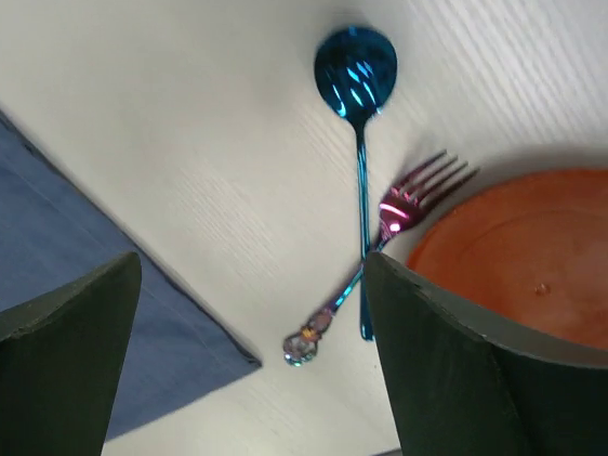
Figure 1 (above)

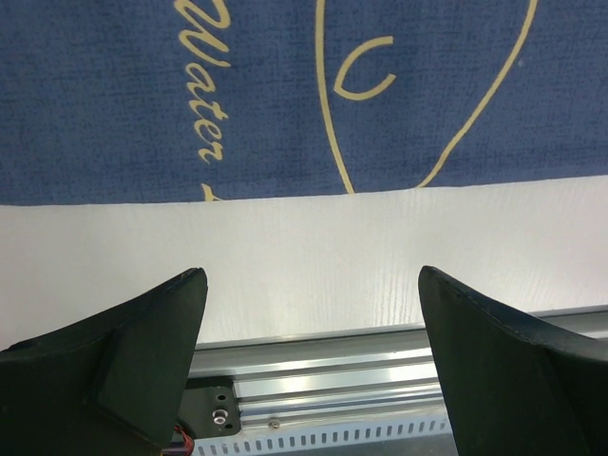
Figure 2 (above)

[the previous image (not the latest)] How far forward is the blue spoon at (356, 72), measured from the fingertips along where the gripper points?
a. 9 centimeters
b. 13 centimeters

a

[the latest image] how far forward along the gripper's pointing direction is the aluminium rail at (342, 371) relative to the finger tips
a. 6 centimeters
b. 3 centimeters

b

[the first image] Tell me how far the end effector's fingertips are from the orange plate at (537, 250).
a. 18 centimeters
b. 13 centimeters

a

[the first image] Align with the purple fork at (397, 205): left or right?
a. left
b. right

b

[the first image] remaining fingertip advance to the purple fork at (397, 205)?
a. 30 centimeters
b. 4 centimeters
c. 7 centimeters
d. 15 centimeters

c

